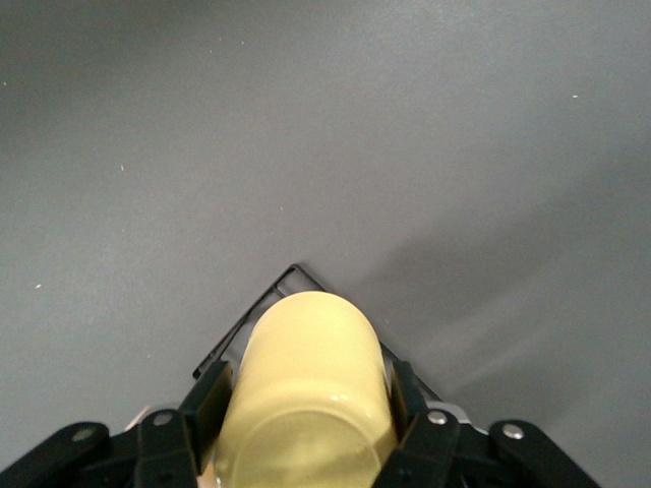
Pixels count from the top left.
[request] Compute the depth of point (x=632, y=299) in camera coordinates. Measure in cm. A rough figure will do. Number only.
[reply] 34
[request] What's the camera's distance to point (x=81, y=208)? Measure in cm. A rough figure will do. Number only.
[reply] 33
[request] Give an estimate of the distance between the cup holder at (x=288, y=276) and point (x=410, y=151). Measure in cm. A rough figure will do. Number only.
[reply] 14
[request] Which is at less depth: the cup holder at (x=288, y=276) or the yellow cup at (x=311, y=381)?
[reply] yellow cup
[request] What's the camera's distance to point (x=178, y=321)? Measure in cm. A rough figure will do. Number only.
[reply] 34
